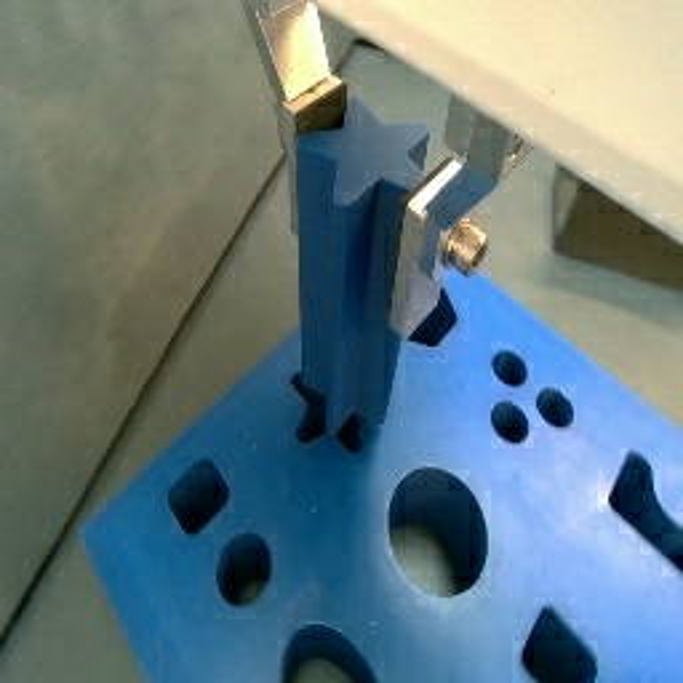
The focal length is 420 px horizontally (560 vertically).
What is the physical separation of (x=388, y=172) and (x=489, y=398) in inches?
5.00

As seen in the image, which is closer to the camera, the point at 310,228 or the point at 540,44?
the point at 540,44

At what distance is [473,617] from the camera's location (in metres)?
0.163

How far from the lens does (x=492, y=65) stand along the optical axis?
0.229 ft

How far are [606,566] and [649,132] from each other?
6.41 inches

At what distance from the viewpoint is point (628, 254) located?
32.7 centimetres

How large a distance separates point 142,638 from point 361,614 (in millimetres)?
83

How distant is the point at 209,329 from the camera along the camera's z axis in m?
0.296

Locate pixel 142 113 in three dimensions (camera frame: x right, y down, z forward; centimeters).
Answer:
(-13.4, -12.2, 29.1)

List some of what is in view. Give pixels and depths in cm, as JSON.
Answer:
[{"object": "board", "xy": [294, 564], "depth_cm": 17.2}]

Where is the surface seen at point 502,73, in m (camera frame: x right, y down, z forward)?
(0.028, -0.034, 0.069)

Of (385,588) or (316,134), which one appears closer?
(316,134)

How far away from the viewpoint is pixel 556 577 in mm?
171

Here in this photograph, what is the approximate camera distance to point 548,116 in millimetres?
66

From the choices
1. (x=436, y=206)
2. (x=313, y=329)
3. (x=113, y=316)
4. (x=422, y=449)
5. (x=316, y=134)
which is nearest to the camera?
(x=436, y=206)

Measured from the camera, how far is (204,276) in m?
0.313

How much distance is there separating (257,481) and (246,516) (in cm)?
1.3

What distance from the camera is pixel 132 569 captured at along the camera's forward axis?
0.169 metres
